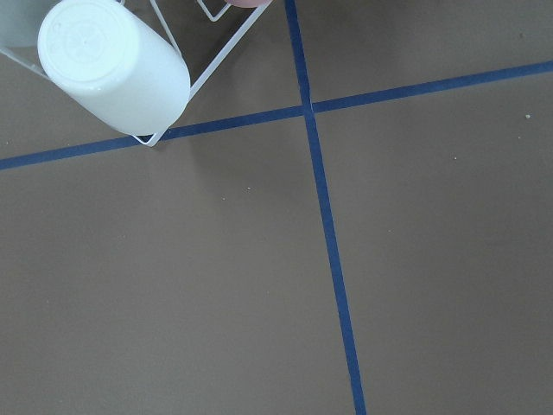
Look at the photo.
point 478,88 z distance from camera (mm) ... 372
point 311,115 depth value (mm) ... 377
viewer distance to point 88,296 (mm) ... 385
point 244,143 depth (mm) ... 380
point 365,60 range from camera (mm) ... 375
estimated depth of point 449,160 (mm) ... 373
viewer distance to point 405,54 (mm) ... 374
